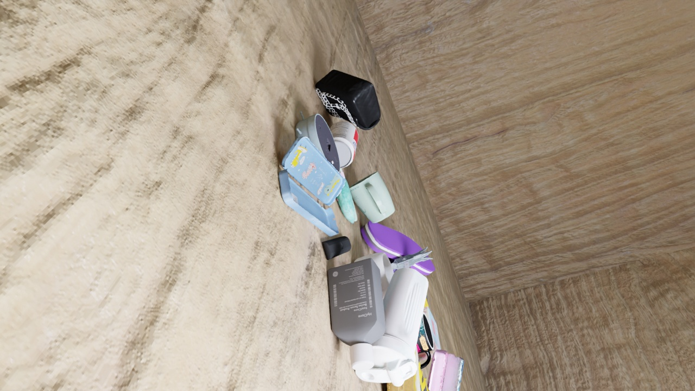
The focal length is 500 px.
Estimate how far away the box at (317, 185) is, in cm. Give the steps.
Opposite edges: (281, 164), (338, 228)
True size across the view ≈ 14.9 cm
Size in the image = √((338 - 281)² + (228 - 164)²) = 86 px
Depth = focal length · true size / size in the image = 500 · 14.9 / 86 = 86.6 cm
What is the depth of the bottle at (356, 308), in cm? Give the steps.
Opposite edges: (364, 259), (370, 348)
True size across the view ≈ 14.7 cm
Size in the image = √((370 - 364)² + (348 - 259)²) = 89 px
Depth = focal length · true size / size in the image = 500 · 14.7 / 89 = 82.6 cm
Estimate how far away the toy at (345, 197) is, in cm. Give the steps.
Opposite edges: (343, 176), (356, 221)
True size across the view ≈ 10.2 cm
Size in the image = √((356 - 343)² + (221 - 176)²) = 47 px
Depth = focal length · true size / size in the image = 500 · 10.2 / 47 = 108.5 cm
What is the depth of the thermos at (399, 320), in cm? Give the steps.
Opposite edges: (399, 269), (384, 383)
True size across the view ≈ 20.7 cm
Size in the image = √((399 - 384)² + (383 - 269)²) = 115 px
Depth = focal length · true size / size in the image = 500 · 20.7 / 115 = 90.0 cm
